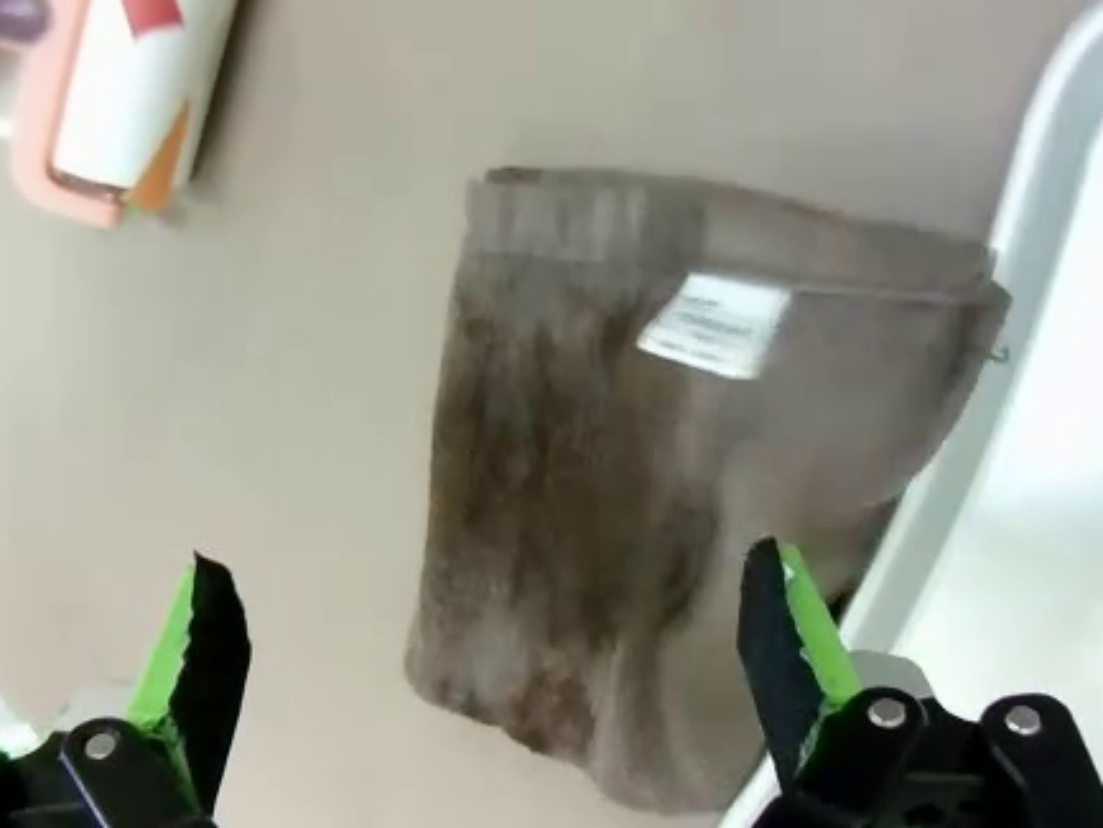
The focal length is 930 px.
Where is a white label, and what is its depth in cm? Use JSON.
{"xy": [717, 327], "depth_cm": 21.6}
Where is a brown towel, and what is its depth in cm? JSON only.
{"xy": [610, 480], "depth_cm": 23.6}
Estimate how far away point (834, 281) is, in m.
0.200
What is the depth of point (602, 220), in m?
0.240
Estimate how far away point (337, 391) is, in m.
0.315
